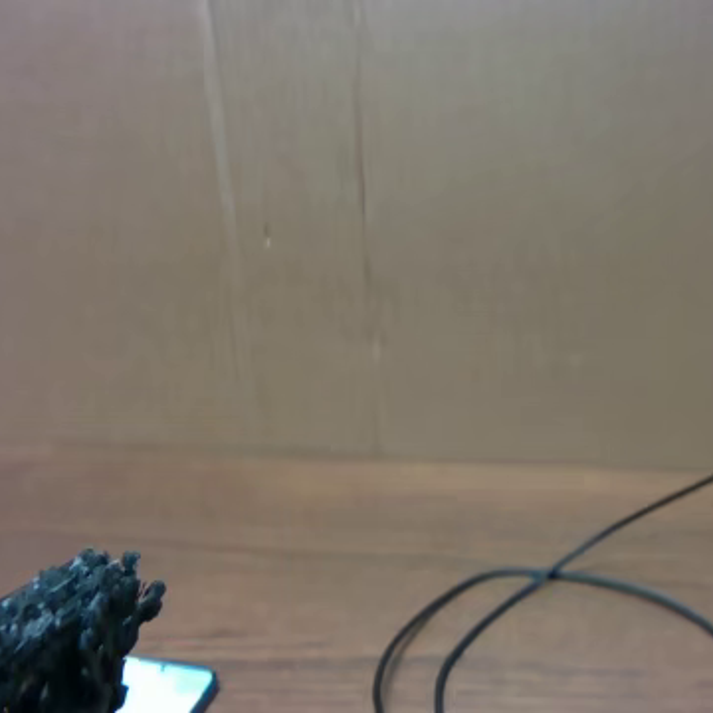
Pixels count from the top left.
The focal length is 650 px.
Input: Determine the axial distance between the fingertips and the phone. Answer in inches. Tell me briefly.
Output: 7.7 inches from the fingertips.
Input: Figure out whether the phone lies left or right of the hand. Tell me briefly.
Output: Hmm, left.
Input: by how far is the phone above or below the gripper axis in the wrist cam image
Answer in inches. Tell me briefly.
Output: Should be 10.6 inches down.
